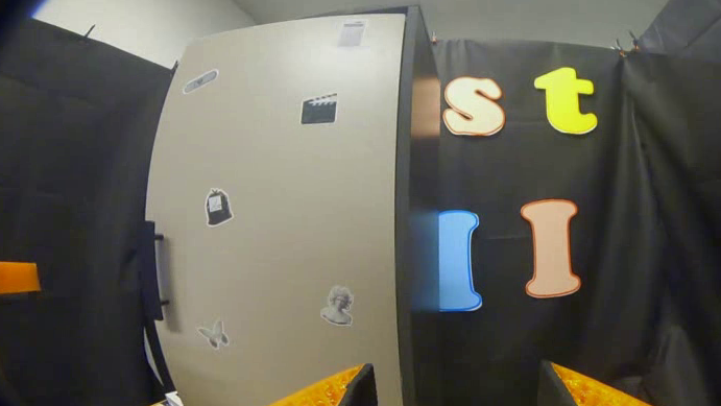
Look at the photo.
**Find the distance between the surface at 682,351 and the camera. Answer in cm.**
47.2

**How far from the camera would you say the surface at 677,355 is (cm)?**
48.4

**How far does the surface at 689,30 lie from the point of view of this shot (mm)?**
411

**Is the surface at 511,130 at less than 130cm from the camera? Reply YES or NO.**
YES.

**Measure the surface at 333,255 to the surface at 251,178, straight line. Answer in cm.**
16.4

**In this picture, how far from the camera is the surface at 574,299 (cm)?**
77.7

